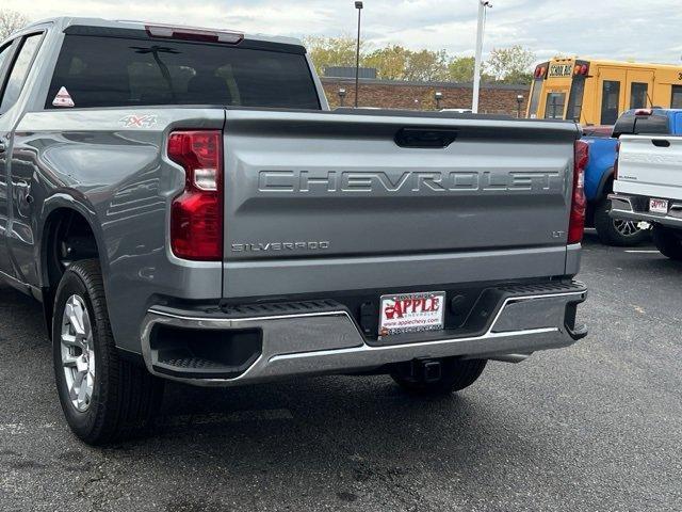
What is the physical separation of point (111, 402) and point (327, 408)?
1.35 m

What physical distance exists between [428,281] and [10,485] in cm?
199

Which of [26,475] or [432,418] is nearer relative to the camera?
[26,475]

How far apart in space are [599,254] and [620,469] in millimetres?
7414

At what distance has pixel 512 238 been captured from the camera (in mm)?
3840

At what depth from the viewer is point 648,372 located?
5629mm

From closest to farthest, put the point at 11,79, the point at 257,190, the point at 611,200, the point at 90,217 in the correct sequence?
the point at 257,190
the point at 90,217
the point at 11,79
the point at 611,200

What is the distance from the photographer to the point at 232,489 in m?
3.60

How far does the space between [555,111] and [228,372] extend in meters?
15.8

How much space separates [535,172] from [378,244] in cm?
89

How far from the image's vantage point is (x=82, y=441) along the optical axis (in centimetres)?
400

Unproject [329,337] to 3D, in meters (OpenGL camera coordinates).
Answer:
(-0.04, -0.32, -3.29)

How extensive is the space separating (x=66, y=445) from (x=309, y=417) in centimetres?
125

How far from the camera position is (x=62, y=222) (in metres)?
4.41

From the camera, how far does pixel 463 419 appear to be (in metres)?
4.57

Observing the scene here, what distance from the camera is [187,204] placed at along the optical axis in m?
3.15

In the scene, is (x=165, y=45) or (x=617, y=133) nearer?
(x=165, y=45)

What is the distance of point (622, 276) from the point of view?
936 cm

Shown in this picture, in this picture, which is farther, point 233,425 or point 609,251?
point 609,251

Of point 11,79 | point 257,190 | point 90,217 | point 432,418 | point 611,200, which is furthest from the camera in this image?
point 611,200

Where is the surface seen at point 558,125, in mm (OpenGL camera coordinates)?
(1017, 609, -3895)

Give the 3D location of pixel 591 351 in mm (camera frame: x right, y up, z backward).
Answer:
(1843, -700, -6129)

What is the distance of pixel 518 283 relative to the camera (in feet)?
12.9
